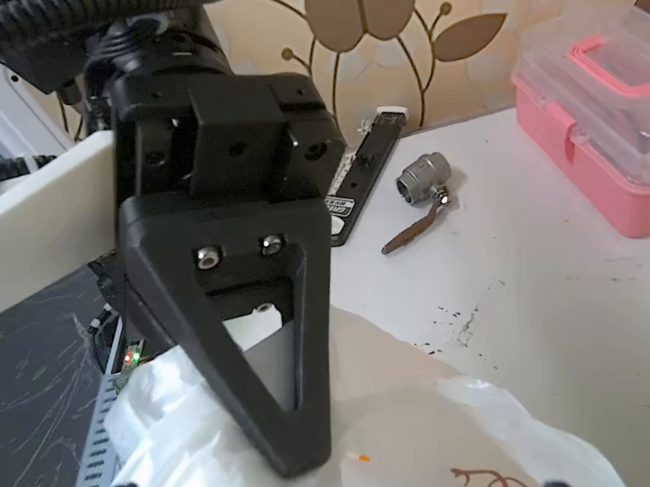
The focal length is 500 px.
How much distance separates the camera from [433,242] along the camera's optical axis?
23.09 inches

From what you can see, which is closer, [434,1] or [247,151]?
[247,151]

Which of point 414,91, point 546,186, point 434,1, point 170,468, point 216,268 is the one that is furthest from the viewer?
point 414,91

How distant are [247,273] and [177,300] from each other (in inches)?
1.13

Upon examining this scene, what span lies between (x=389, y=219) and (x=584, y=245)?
0.724ft

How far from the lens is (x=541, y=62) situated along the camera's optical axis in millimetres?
587

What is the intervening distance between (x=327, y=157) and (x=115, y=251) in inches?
3.13

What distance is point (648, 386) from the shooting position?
42.8 centimetres

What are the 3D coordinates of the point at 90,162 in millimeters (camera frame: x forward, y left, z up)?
(156, 73, 24)

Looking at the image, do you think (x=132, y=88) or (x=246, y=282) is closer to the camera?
(x=132, y=88)

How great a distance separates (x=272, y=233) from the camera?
0.169m

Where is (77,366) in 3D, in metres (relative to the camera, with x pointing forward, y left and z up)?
(0.585, 0.286, -0.133)

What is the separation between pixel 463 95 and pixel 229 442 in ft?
2.427

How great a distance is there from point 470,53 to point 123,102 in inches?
27.23

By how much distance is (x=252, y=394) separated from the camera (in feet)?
0.476

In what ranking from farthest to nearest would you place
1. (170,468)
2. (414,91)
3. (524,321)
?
(414,91), (524,321), (170,468)

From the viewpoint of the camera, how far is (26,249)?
15.4cm

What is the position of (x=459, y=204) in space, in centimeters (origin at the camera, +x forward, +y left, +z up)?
(61.8, -16.6, 4.5)

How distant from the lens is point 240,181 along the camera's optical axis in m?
0.170

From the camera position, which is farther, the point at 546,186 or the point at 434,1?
the point at 434,1

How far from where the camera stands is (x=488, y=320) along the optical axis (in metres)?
0.504

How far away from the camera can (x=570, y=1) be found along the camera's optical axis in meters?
0.706

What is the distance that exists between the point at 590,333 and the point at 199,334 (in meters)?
0.434
